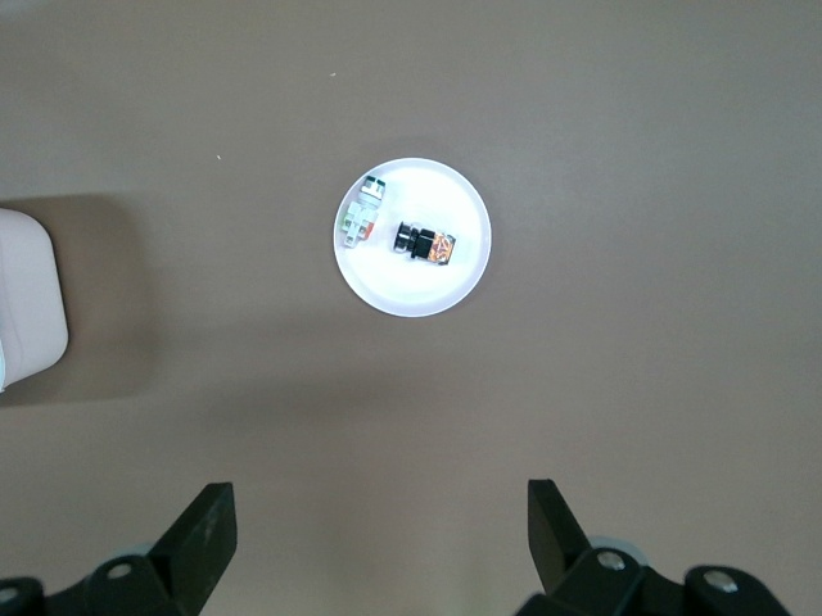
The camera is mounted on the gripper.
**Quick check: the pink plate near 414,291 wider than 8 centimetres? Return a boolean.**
True

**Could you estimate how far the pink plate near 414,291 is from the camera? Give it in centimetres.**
Estimated at 60.4 centimetres.

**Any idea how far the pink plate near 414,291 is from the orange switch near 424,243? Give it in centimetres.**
Straight line: 6.6 centimetres.

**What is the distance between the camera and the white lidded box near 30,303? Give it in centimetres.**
Depth: 55.2 centimetres.

